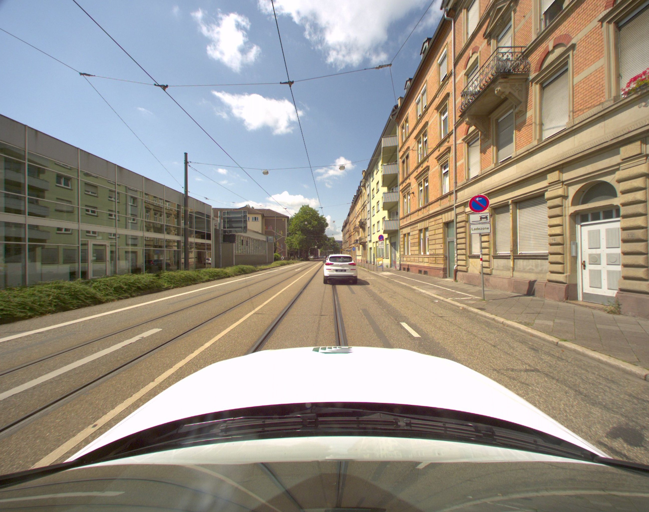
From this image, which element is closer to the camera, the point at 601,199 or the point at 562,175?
the point at 601,199

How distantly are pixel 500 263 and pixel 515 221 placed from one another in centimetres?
176

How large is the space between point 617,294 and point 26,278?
66.8 ft

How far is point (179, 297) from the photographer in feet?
30.0

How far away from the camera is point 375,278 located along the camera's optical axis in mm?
16637

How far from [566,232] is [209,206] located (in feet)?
93.5

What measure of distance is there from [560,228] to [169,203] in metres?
25.4

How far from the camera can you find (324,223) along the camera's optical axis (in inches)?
3028

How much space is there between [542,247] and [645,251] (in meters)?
2.86

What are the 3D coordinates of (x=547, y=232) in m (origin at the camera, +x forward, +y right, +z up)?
(7.72, 6.94, 0.71)

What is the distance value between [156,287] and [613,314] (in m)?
15.4

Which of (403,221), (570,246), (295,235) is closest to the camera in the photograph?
(570,246)

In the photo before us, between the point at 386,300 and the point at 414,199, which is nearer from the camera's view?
the point at 386,300

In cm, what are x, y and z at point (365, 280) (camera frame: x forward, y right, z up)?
(1509, 225, -161)

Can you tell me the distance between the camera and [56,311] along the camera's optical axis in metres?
6.92

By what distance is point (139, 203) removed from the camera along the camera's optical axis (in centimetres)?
2102

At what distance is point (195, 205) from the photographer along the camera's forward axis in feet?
78.2

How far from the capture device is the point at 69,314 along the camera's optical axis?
660 centimetres

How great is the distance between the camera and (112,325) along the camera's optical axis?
5.37m

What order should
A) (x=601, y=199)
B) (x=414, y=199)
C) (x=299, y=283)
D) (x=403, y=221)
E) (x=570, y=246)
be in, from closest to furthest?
(x=601, y=199)
(x=570, y=246)
(x=299, y=283)
(x=414, y=199)
(x=403, y=221)

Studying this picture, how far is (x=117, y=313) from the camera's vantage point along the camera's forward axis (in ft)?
21.5

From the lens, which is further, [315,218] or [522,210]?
[315,218]

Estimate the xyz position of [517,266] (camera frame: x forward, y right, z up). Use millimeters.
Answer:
(9071, 7033, -453)
